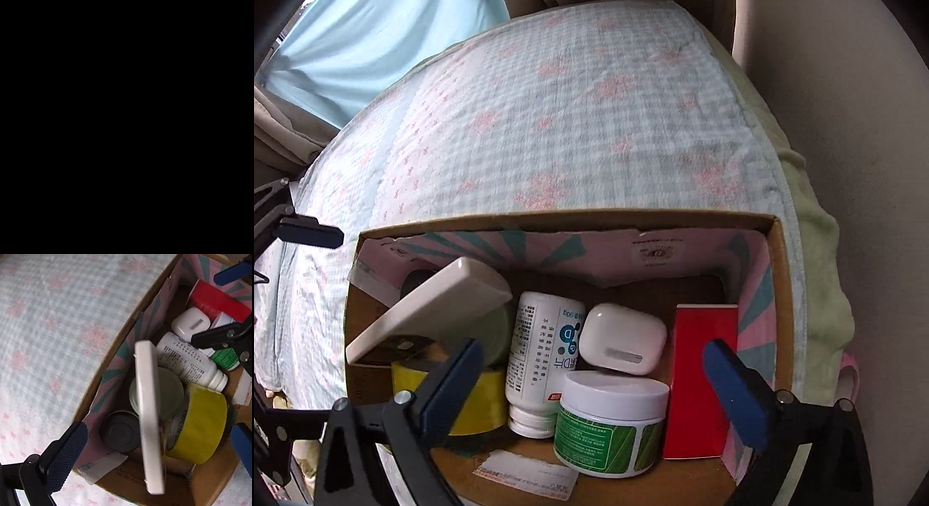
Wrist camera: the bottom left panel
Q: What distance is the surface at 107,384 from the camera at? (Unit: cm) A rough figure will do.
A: I'd say 19 cm.
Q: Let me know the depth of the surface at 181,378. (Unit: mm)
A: 213 mm from the camera.
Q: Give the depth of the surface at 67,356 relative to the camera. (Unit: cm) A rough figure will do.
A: Close to 27 cm.
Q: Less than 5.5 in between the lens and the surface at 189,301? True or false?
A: False.
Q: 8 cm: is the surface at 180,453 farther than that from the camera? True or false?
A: True.
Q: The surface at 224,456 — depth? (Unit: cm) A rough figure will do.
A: It's 16 cm away.
